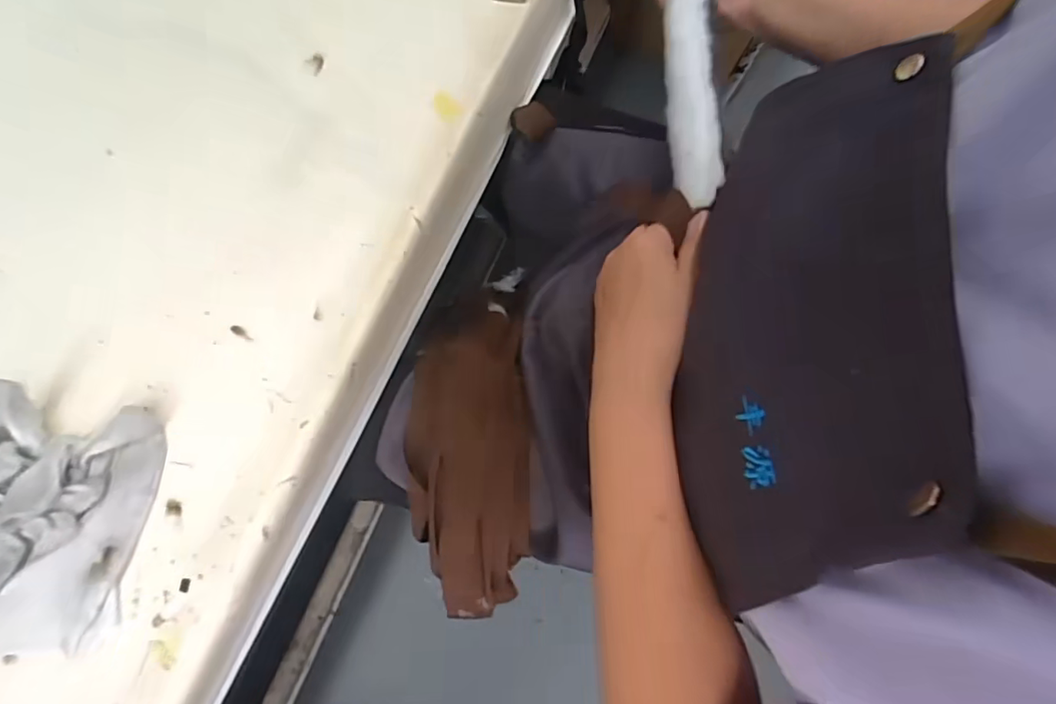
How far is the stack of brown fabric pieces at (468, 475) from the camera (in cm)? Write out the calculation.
Edges: (472, 299), (470, 618)
True size: about 28.0 cm
Size in pixels = sqrt((472 - 470)^2 + (618 - 299)^2) = 319 px
Focal length: about 540 px
Depth = focal length * true size / size in pixels = 540 * 28.0 / 319 = 47.4 cm
